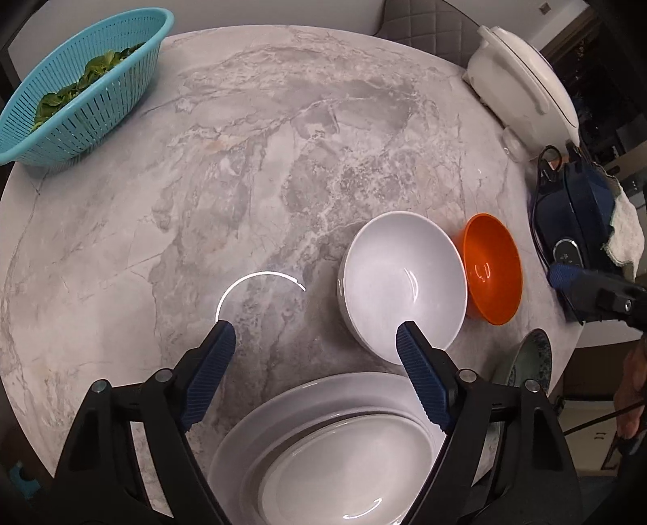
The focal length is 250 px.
Measure the round marble table located at (283, 162) to point (201, 101), straight line.
Answer: Around 12.4 centimeters, point to point.
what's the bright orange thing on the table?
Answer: It's a small orange bowl.
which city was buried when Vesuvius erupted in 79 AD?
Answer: Pompeii
At what distance from the camera does the round marble table located at (283, 162) appear?
Answer: 21.6 centimeters, roughly.
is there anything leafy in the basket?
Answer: Yes, there are some green leaves in it.
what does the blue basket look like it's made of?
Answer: It looks like it's made of plastic.
How far does the camera sit from point (157, 176)?
Answer: Maybe 18.2 centimeters.
